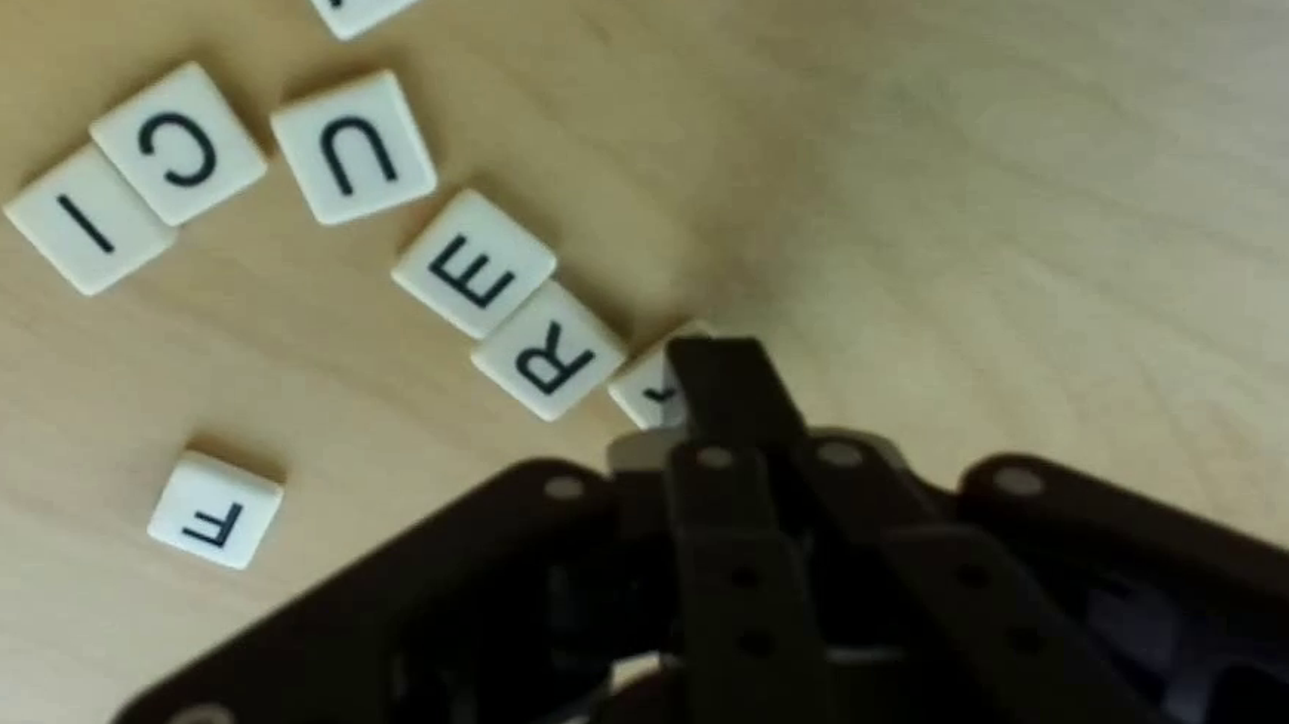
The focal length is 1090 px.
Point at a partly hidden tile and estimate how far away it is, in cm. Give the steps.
Location: (80, 215)
Edges: (45, 174), (133, 270)
Size in pixels = sqrt((133 - 45)**2 + (270 - 174)**2) = 130 px
True size ~ 1.8 cm
Depth = focal length * true size / size in pixels = 1090 * 1.8 / 130 = 15.1 cm
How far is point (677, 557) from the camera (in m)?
0.101
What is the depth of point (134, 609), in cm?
20.2
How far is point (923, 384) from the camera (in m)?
0.175
